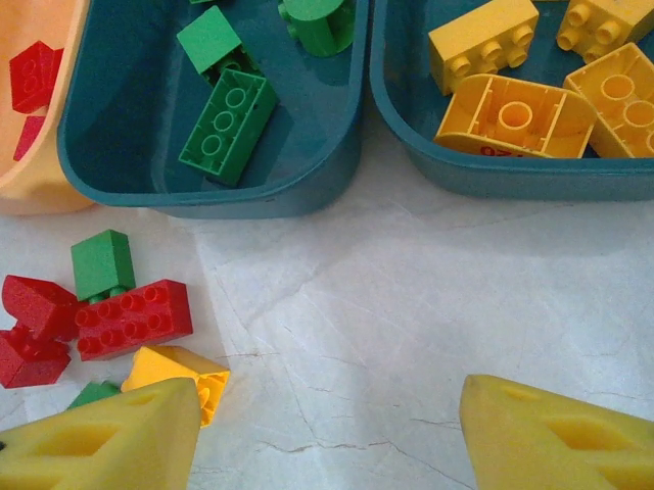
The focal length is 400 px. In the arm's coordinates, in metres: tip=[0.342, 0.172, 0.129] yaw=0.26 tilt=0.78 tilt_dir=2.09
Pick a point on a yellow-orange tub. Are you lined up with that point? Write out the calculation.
Yellow-orange tub: pixel (31, 184)
Where the gripper would land, going straight down: (386, 379)
Error right in the image: about -0.183 m
Error up in the image: about 0.106 m
Image right, in the arm's axes = (cos(yaw), sin(yaw)) = (cos(0.26), sin(0.26)) = (0.966, 0.257)
Image up, in the arm's axes = (-sin(yaw), cos(yaw)) = (-0.257, 0.966)
Move = error right * image right + error up * image up = -0.183 * (0.966, 0.257) + 0.106 * (-0.257, 0.966) = (-0.204, 0.055) m
Target = tip + move = (0.342, 0.172) + (-0.204, 0.055) = (0.138, 0.227) m
Distance to move = sqrt((-0.204)^2 + 0.055^2) = 0.211 m
Lined up (within 0.02 m)? 0.211 >= 0.02, so no
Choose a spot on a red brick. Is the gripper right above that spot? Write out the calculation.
Red brick: pixel (134, 317)
Where the gripper would land, going straight down: (386, 379)
Error right in the image: about -0.139 m
Error up in the image: about 0.035 m
Image right, in the arm's axes = (cos(yaw), sin(yaw)) = (cos(0.26), sin(0.26)) = (0.966, 0.257)
Image up, in the arm's axes = (-sin(yaw), cos(yaw)) = (-0.257, 0.966)
Move = error right * image right + error up * image up = -0.139 * (0.966, 0.257) + 0.035 * (-0.257, 0.966) = (-0.143, -0.002) m
Target = tip + move = (0.342, 0.172) + (-0.143, -0.002) = (0.199, 0.170) m
Distance to move = sqrt((-0.143)^2 + (-0.002)^2) = 0.143 m
Lined up (within 0.02 m)? 0.143 >= 0.02, so no
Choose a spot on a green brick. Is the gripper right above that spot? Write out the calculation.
Green brick: pixel (103, 263)
Where the gripper would land, going straight down: (386, 379)
Error right in the image: about -0.168 m
Error up in the image: about 0.069 m
Image right, in the arm's axes = (cos(yaw), sin(yaw)) = (cos(0.26), sin(0.26)) = (0.966, 0.257)
Image up, in the arm's axes = (-sin(yaw), cos(yaw)) = (-0.257, 0.966)
Move = error right * image right + error up * image up = -0.168 * (0.966, 0.257) + 0.069 * (-0.257, 0.966) = (-0.180, 0.023) m
Target = tip + move = (0.342, 0.172) + (-0.180, 0.023) = (0.162, 0.195) m
Distance to move = sqrt((-0.180)^2 + 0.023^2) = 0.181 m
Lined up (within 0.02 m)? 0.181 >= 0.02, so no
